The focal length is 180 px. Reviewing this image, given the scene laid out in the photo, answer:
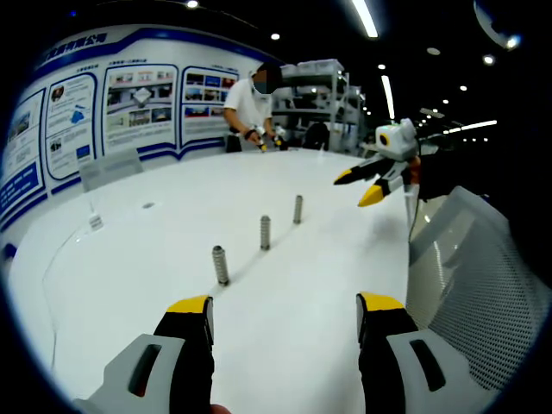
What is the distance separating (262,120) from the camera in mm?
1447

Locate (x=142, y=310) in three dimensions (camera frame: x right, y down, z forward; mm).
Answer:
(-172, 122, 152)

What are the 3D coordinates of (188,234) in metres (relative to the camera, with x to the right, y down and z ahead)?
(-0.178, 0.042, 0.315)

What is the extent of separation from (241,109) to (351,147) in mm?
2444

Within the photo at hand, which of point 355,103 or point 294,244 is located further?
point 355,103

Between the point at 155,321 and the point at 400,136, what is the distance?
1.526 ft

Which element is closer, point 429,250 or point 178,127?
point 429,250

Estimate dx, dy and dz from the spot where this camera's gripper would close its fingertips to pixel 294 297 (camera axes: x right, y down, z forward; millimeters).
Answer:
(12, 47, 92)

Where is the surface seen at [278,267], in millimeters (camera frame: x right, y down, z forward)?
(-5, 81, 257)

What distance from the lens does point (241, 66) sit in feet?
6.955

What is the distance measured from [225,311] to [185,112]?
2398 mm

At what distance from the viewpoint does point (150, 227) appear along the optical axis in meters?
0.321

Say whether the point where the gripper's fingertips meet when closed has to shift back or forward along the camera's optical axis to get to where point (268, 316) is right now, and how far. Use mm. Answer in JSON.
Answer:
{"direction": "forward", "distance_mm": 65}

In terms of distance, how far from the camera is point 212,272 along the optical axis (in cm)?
23.7

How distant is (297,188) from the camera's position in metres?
0.586

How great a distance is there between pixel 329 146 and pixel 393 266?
7.410 ft

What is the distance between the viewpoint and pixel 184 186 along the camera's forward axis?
1.848 feet

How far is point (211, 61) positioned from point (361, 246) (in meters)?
2.759

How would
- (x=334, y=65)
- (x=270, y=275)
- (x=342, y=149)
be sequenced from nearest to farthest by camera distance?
(x=270, y=275), (x=334, y=65), (x=342, y=149)

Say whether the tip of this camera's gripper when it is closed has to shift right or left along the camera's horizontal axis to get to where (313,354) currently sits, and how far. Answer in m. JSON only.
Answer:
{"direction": "right", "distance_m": 0.028}

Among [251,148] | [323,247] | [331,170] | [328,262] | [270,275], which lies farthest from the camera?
[251,148]

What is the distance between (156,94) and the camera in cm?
138.3

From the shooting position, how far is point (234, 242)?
0.305 meters

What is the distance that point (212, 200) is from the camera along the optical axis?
464 millimetres

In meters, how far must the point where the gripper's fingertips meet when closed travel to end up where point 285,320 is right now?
0.087

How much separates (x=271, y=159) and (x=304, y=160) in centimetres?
20.7

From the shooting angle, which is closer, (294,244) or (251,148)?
(294,244)
